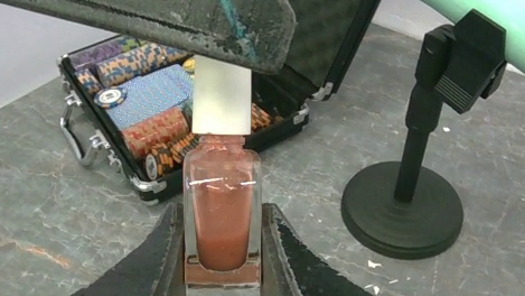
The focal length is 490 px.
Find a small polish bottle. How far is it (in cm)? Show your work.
Pixel: (222, 165)
Edge pixels: (182, 173), (260, 171)
Size in pixels = √((260 − 182)² + (173 − 171)²) = 78 px
True size ≈ 2.0 cm
Distance = focal length × true size / size in pixels = 490 × 2.0 / 78 = 12.6 cm
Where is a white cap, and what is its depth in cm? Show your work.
Pixel: (222, 79)
Edge pixels: (194, 95), (251, 97)
Size in pixels = √((251 − 194)² + (97 − 95)²) = 57 px
True size ≈ 1.5 cm
Distance = focal length × true size / size in pixels = 490 × 1.5 / 57 = 12.9 cm
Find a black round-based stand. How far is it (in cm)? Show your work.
Pixel: (410, 230)
Edge pixels: (343, 198), (461, 224)
Size in pixels = √((461 − 343)² + (224 − 198)²) = 121 px
True size ≈ 10.5 cm
Distance = focal length × true size / size in pixels = 490 × 10.5 / 121 = 42.5 cm
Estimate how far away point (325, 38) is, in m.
0.532
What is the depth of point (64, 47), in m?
0.762
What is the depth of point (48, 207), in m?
0.508
